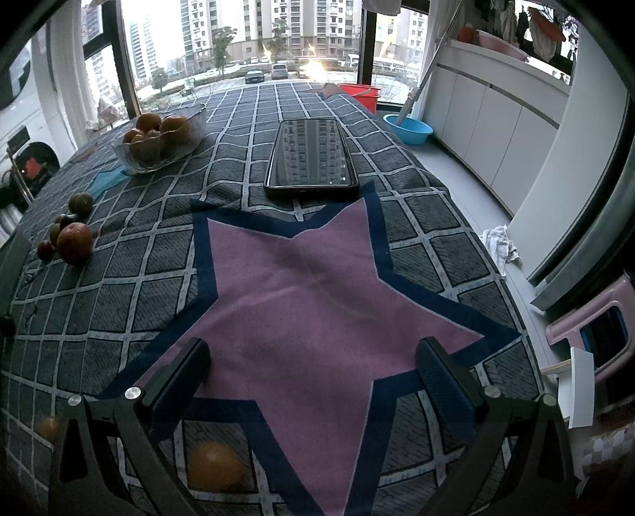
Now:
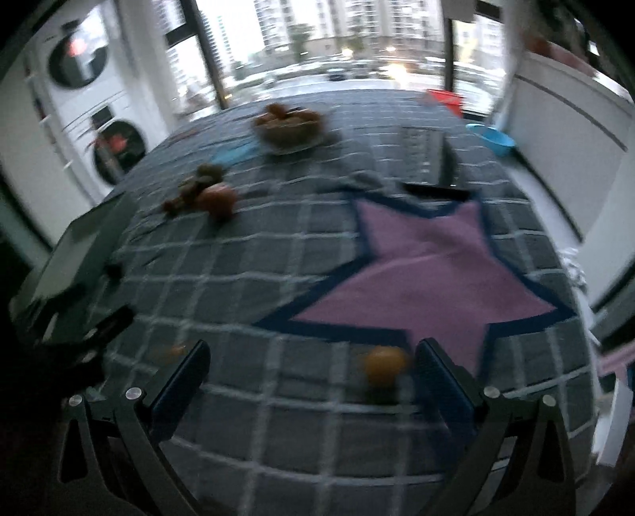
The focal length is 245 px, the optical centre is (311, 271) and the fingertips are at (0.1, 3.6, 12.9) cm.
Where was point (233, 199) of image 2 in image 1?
[88, 237]
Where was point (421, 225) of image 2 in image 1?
[282, 245]
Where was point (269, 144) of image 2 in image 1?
[134, 163]
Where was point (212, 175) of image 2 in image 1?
[78, 208]
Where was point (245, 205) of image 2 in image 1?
[103, 242]
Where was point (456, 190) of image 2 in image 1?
[339, 188]
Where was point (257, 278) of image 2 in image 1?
[99, 338]
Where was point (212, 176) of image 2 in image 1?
[78, 209]
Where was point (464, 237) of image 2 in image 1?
[342, 254]
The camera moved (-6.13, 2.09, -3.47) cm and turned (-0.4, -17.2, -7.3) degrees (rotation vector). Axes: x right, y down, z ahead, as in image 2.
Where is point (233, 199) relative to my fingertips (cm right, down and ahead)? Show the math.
Match in image 1: (88, 237)
Lens distortion: too large to triangulate
Depth by eye: about 22.6 cm
Right of the camera: about -7.7 cm
Down from the camera: about -7.1 cm
From the fingertips = (right, down, depth) - fingertips = (-7.7, -7.1, 22.6) - (0.1, 3.6, 12.9) = (-7.8, -10.7, 9.7) cm
Between the fingers? no
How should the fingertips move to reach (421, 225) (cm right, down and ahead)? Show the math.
Match in image 1: (282, 245)
Lens distortion: too large to triangulate
Depth by eye: about 18.3 cm
Right of the camera: about 9.0 cm
Down from the camera: about -3.7 cm
From the fingertips = (right, down, depth) - fingertips = (9.0, -3.7, 18.3) - (0.1, 3.6, 12.9) = (8.9, -7.3, 5.4) cm
Between the fingers? no
